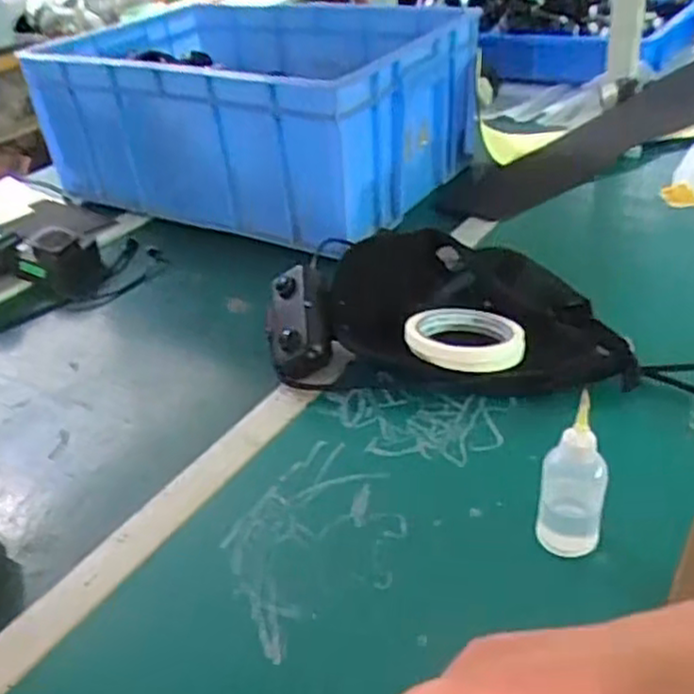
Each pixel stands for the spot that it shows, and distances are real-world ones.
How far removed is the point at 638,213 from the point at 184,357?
543mm

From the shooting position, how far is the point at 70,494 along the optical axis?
1.836ft

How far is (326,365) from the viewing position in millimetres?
614

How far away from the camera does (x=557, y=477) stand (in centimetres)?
44.5

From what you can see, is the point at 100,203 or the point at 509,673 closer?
the point at 509,673

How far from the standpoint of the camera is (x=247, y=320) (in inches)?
29.38

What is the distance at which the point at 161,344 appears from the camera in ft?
2.382

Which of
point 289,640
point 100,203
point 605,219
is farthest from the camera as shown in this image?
point 100,203

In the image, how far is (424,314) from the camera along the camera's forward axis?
0.631m

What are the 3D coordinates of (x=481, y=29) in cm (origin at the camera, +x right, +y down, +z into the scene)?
(20.5, -48.3, 111.8)

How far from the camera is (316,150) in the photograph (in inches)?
31.14

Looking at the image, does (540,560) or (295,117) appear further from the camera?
(295,117)

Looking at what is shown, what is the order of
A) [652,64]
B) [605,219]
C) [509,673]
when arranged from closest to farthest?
1. [509,673]
2. [605,219]
3. [652,64]

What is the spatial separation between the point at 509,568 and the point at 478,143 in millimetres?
695

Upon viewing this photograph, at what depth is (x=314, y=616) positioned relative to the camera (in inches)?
17.11

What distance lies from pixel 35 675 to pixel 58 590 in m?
0.060

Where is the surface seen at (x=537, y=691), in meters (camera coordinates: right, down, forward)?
(0.063, 0.114, 0.238)

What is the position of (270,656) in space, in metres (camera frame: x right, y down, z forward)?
(-0.044, 0.178, 0.415)

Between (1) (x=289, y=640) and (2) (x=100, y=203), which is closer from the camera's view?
(1) (x=289, y=640)

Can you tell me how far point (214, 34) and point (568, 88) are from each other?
56.6 centimetres

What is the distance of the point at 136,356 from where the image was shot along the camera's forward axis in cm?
71.4

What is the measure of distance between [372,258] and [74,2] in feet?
6.074

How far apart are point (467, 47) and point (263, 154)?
33.9cm
